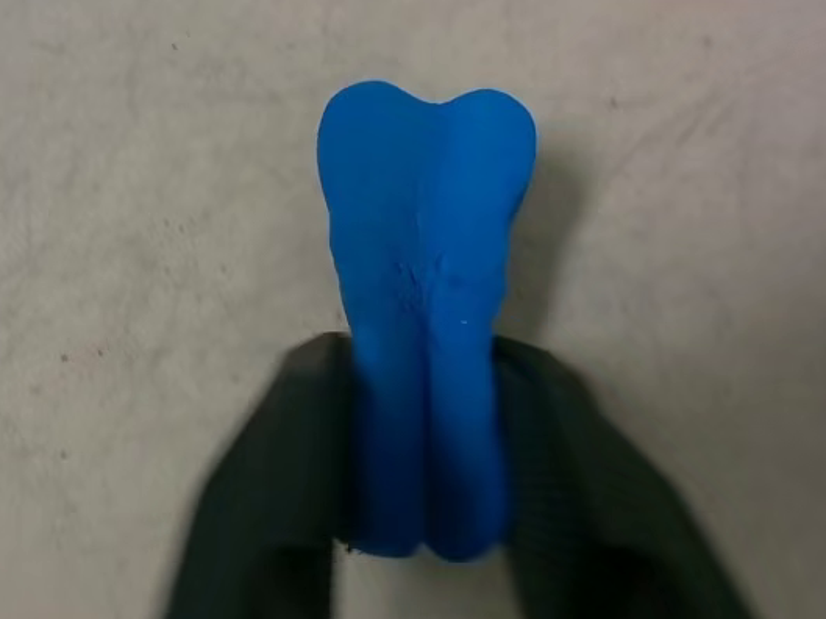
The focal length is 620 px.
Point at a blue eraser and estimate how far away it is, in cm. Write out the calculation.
Position in the image: (422, 178)
Endpoints: (399, 555), (429, 104)
Size in pixels = √((429 - 399)² + (555 - 104)²) = 452 px
Physical size ≈ 6.5 cm
Depth = focal length · physical size / size in pixels = 620 · 6.5 / 452 = 8.9 cm
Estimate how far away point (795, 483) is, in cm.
9.7
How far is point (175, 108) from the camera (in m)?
0.129
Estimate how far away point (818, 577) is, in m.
0.093
